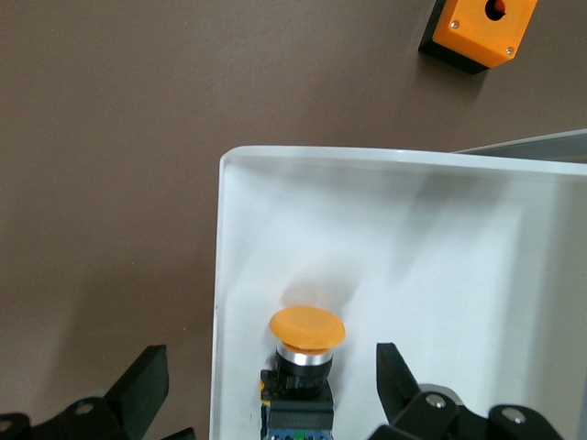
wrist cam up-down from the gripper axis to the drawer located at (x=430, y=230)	Up 5 centimetres.
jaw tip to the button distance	2 centimetres.
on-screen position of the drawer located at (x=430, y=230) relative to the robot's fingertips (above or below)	Above.
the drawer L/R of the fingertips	Right.
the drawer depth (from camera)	20 centimetres.
